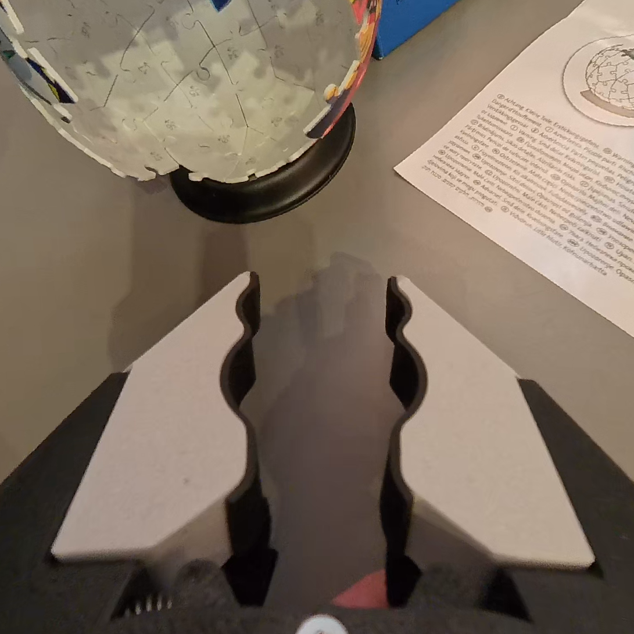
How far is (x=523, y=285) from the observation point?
16.1 centimetres

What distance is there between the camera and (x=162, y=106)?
13.1 centimetres

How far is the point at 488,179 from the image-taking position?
0.182 metres

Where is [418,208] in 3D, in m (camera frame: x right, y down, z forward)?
(0.040, -0.042, 0.185)

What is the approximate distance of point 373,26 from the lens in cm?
14.8

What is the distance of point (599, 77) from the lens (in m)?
0.187

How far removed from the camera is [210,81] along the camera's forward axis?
0.416 ft

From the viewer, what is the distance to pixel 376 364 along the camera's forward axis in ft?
0.535

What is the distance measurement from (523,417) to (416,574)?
0.251ft

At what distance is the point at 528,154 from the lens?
182mm

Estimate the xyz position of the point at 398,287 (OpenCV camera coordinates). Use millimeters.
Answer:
(22, -8, 125)

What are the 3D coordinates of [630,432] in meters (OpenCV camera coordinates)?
(0.092, 0.034, 0.135)

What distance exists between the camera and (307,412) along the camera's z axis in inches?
6.40
